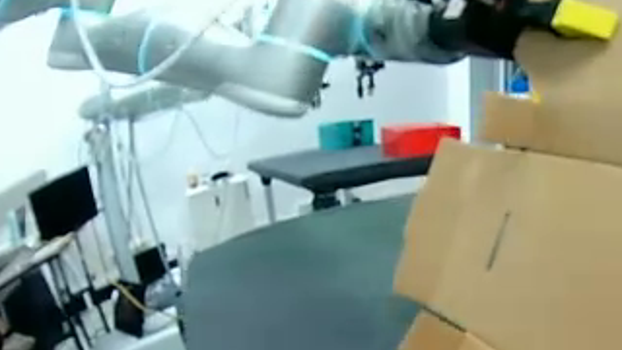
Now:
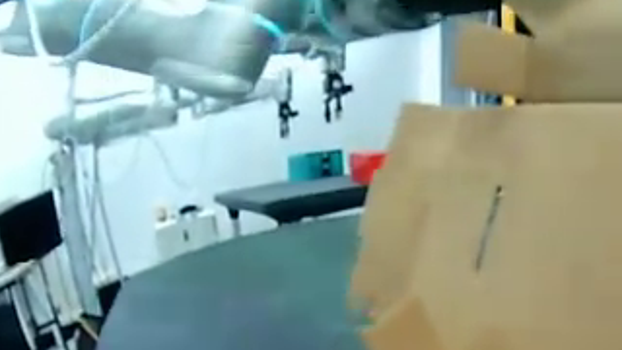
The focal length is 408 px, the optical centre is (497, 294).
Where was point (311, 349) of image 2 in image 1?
[368, 331]
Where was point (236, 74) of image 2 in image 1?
[294, 98]
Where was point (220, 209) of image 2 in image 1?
[252, 175]
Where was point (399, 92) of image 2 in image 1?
hidden
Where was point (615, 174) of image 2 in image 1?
[576, 241]
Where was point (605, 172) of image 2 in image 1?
[570, 239]
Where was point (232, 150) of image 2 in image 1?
[264, 119]
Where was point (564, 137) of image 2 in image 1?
[548, 208]
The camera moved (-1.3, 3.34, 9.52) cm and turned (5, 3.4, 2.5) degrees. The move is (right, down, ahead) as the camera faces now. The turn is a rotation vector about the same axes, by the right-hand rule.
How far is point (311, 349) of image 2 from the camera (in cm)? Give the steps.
Same point in image 1: (368, 331)
Lens distortion: too large to triangulate
Depth by eye ~ 24.4 cm
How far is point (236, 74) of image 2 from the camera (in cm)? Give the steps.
Same point in image 1: (294, 98)
Lens distortion: too large to triangulate
Depth by eye ~ 28.0 cm
